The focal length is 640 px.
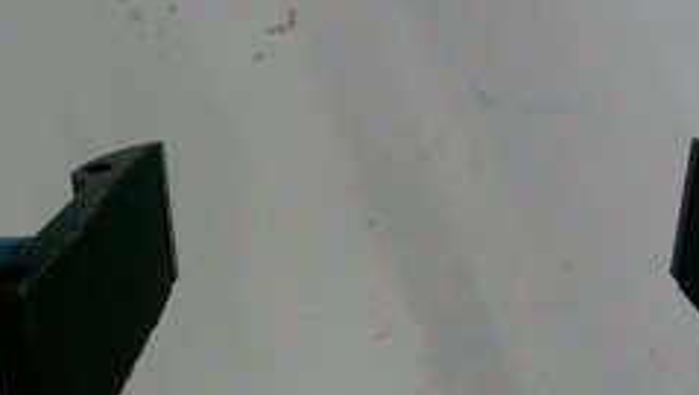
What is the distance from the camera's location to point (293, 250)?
0.26 m

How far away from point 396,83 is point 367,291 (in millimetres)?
87

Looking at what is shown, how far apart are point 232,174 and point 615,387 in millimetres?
176

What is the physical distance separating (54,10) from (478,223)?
0.20 meters

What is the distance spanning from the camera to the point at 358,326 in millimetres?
261

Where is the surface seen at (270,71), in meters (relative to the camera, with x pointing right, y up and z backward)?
(-0.034, 0.054, -0.269)

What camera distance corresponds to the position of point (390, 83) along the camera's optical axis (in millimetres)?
268

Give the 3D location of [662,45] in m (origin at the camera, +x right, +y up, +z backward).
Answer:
(0.135, 0.066, -0.267)

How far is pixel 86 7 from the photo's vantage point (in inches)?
10.75

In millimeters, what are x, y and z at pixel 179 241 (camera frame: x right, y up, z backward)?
(-70, -18, -265)

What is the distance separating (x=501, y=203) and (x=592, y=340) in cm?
6.5

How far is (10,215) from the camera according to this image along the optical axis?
0.27m

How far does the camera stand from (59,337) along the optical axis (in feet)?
0.23

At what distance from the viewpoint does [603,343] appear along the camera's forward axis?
0.26 metres

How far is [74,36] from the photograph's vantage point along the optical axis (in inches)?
10.72

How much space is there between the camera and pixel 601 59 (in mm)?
267

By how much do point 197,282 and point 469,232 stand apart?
0.370 feet
